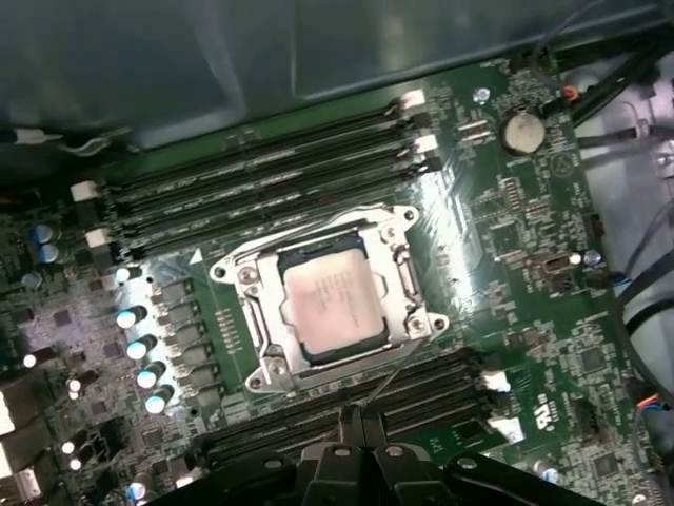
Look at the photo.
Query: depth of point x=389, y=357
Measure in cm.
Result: 20.4 cm
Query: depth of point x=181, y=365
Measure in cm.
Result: 19.6 cm
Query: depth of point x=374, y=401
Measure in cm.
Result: 20.3 cm
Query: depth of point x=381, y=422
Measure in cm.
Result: 13.8 cm
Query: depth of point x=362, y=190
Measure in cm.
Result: 19.9 cm
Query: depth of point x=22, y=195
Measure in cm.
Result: 18.5 cm
